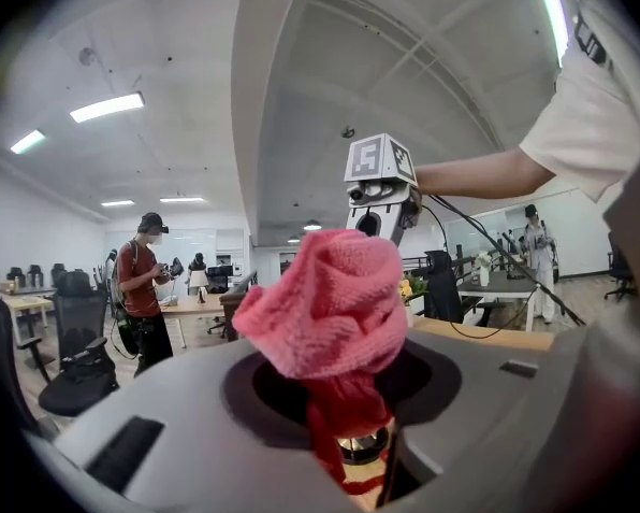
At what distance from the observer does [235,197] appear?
4.489 metres

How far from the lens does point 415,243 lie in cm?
580.6

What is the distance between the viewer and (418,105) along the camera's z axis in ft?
5.531

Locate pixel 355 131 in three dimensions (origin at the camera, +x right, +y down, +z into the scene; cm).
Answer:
(61.4, -225.5, 240.0)

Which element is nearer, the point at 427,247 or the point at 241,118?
the point at 241,118

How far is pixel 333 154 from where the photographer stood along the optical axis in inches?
119.21

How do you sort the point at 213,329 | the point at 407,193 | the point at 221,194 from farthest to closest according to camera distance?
the point at 221,194 → the point at 213,329 → the point at 407,193

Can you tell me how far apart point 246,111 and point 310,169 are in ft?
9.714

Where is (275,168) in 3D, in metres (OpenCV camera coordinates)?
(-1.064, -2.021, 3.397)

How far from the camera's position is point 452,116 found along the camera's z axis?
1717mm

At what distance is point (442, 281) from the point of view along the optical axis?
39.38 inches

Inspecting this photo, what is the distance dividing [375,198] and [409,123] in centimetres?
331.5

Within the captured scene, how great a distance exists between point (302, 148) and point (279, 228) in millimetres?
3730

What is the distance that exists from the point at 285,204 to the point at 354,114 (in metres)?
3.625

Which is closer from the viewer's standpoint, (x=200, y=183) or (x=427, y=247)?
(x=200, y=183)

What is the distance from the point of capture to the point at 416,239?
5.766 meters

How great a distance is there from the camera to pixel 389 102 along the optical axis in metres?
1.724
